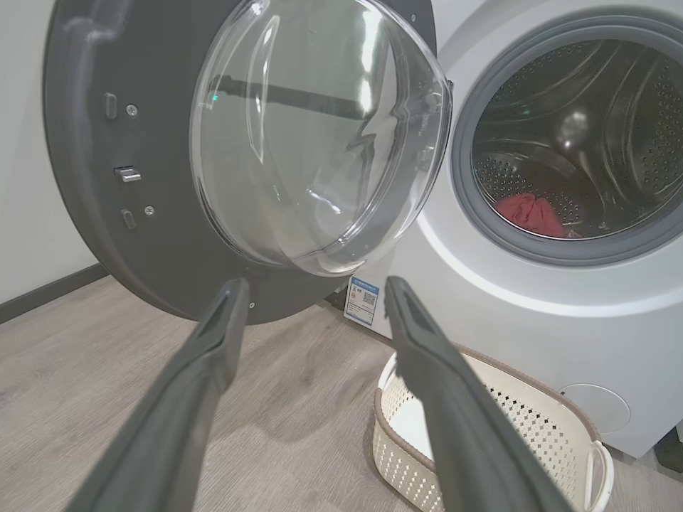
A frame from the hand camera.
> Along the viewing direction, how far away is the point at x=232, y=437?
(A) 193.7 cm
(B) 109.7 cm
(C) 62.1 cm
C
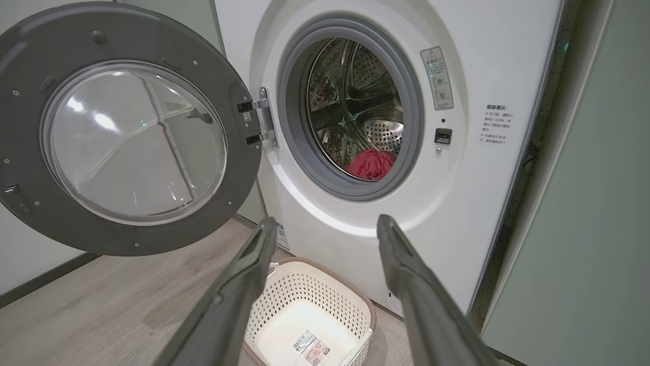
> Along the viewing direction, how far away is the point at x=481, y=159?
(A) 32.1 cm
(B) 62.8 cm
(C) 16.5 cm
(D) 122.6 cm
A
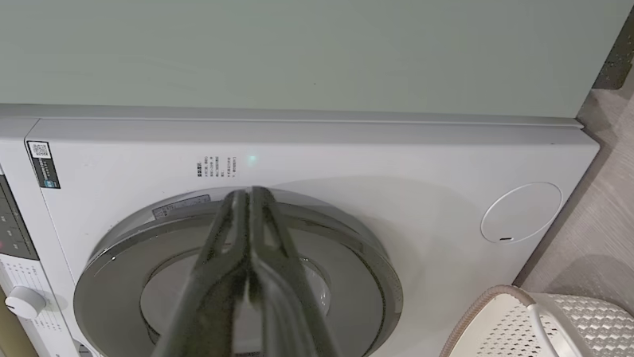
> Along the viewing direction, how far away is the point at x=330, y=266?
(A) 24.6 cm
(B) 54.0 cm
B
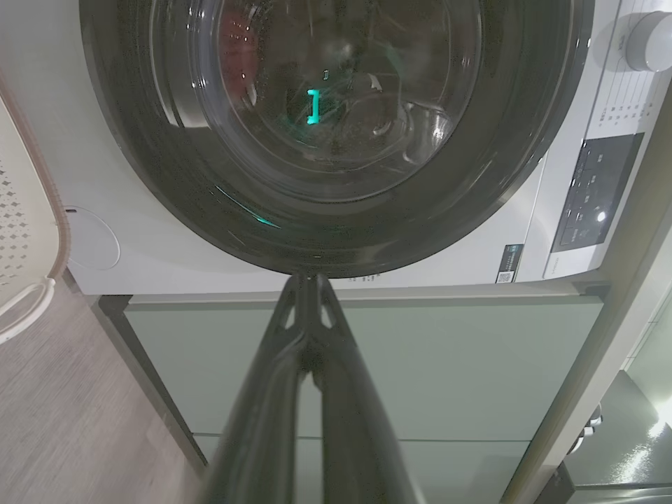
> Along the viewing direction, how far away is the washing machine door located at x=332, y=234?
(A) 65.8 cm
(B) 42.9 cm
B
